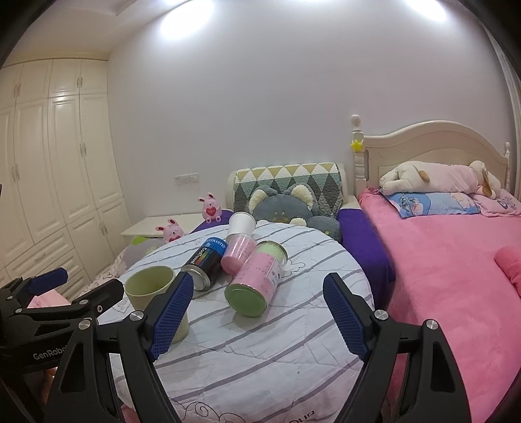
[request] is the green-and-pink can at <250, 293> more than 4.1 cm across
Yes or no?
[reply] Yes.
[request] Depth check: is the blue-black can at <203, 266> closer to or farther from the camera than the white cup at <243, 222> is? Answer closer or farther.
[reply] closer
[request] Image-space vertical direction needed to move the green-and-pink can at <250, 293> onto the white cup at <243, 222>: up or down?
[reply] up
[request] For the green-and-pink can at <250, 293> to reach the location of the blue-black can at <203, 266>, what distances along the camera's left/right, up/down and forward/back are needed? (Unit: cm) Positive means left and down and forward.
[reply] 8.5, -1.6, 8.4
